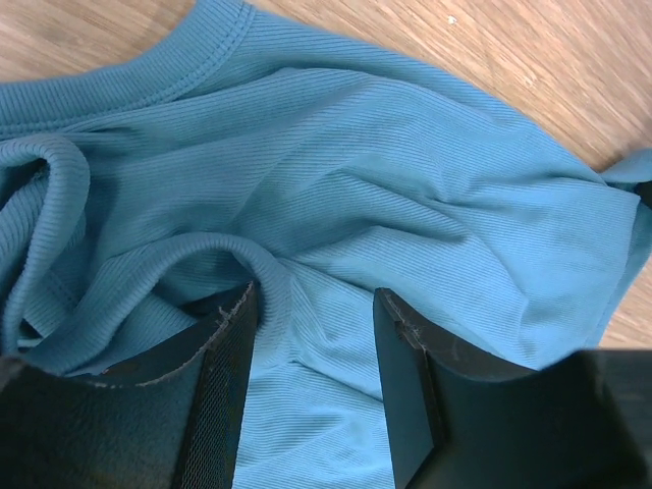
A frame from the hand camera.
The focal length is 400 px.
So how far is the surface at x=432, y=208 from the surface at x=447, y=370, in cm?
approx. 14.7 centimeters
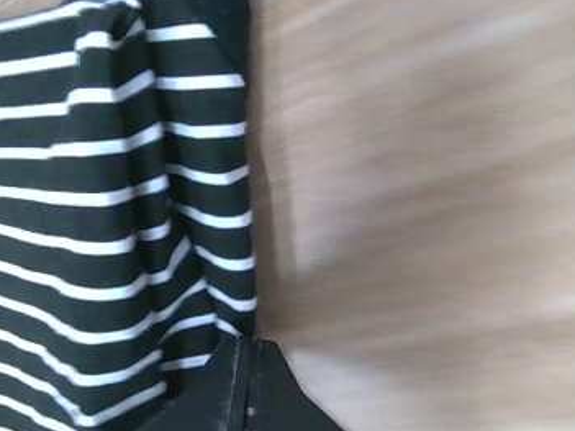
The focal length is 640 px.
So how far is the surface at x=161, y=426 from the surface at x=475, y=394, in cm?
approx. 7.8 centimeters
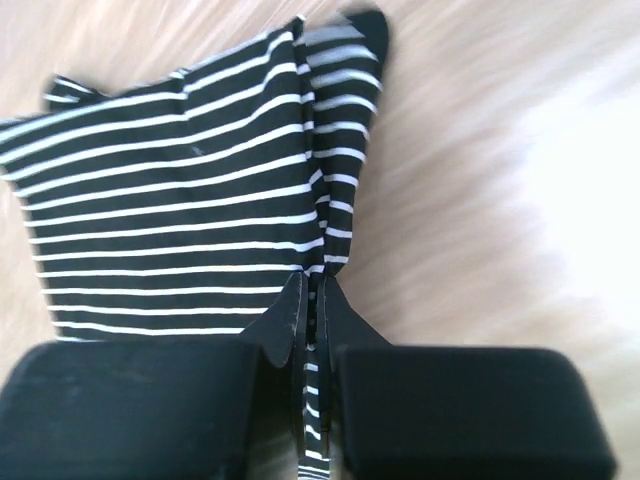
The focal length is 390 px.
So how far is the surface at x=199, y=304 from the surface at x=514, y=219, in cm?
approx. 14.3 centimeters
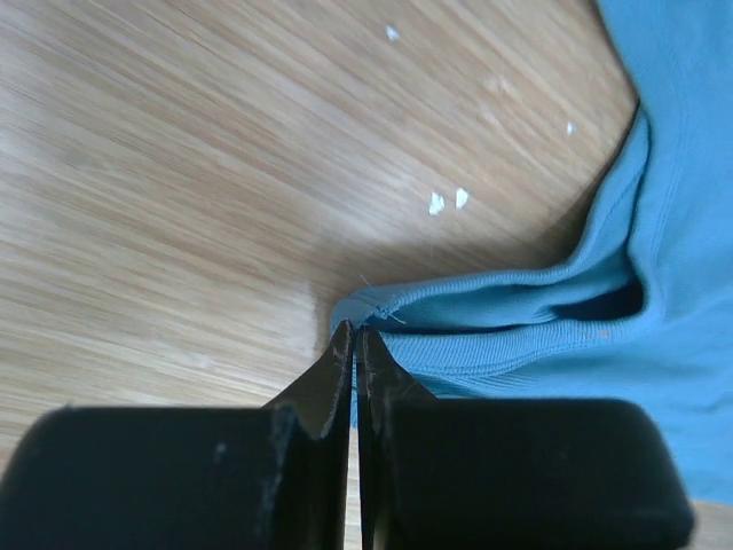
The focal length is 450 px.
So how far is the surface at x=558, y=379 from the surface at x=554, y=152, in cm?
approx. 10.7 centimeters
